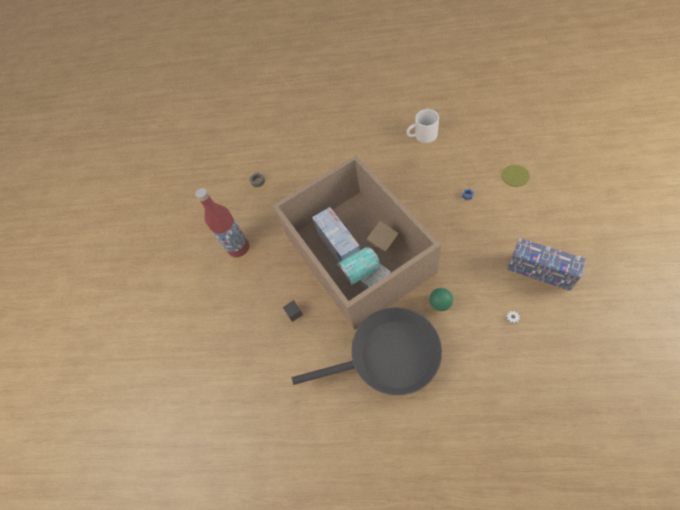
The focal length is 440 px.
the bottle @ (223, 225) to the coaster @ (515, 175) straight line = 0.93 m
the pan @ (390, 353) camera distance = 1.21 m
the coaster @ (515, 175) vs the box @ (546, 264) farther = The coaster
distance from camera to the bottle @ (223, 225) = 1.28 m
distance from camera to the spot at pixel (79, 21) = 2.23 m
camera range to the spot at pixel (9, 427) = 1.26 m
depth at the spot at pixel (668, 212) = 1.30 m
the spot at pixel (228, 26) camera range = 2.04 m
